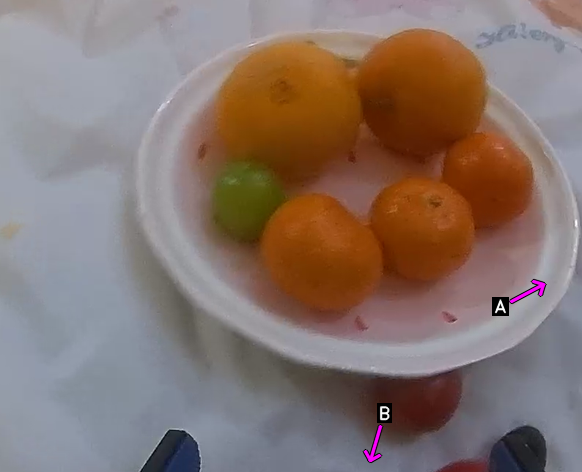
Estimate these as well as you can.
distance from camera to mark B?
14.3 cm, roughly.
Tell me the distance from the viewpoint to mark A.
It's roughly 16.4 cm from the lens.
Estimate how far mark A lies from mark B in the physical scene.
Approximately 10.0 cm.
